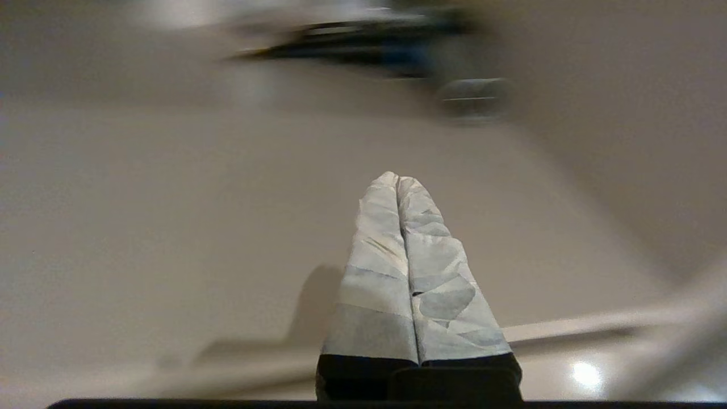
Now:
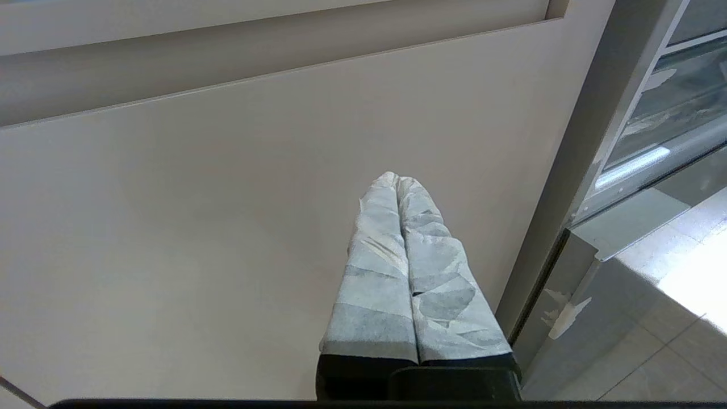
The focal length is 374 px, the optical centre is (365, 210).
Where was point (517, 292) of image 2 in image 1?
out of view
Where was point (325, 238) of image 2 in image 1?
out of view
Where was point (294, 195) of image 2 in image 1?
out of view
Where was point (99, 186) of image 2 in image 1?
out of view
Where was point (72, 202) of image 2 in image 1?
out of view
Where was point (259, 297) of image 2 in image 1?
out of view
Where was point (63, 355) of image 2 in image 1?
out of view
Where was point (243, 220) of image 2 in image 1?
out of view
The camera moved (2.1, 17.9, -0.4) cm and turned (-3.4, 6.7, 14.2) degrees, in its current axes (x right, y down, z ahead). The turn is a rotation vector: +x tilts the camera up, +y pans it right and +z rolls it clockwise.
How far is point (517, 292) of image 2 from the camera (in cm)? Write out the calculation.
In image 1: out of view, so can't triangulate
Depth by eye ≈ 70.8 cm
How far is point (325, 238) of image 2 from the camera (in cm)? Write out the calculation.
In image 1: out of view, so can't triangulate
Depth by eye ≈ 35.3 cm
